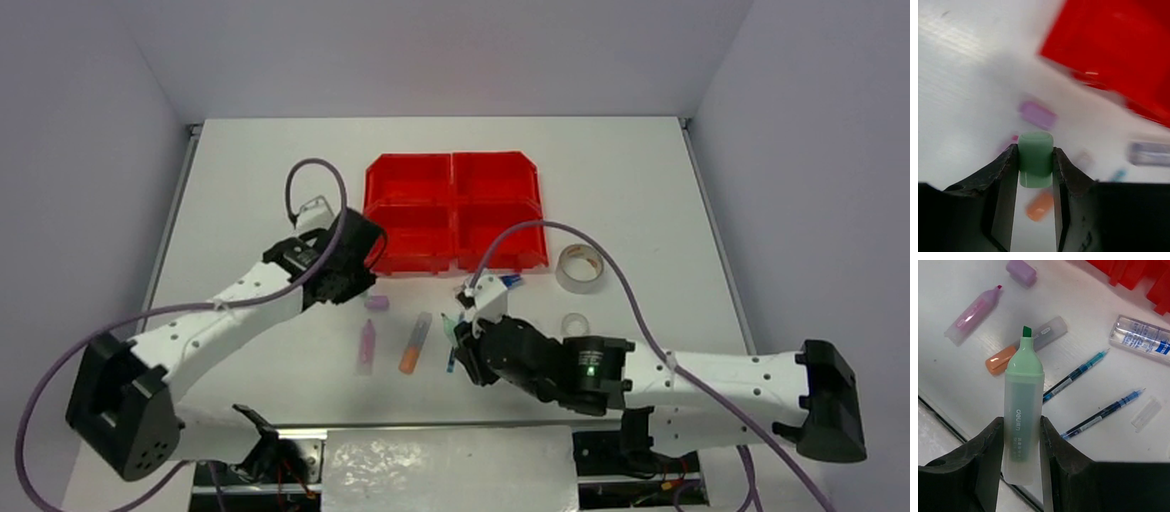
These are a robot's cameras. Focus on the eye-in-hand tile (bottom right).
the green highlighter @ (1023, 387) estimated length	104 mm
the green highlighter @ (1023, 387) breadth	23 mm
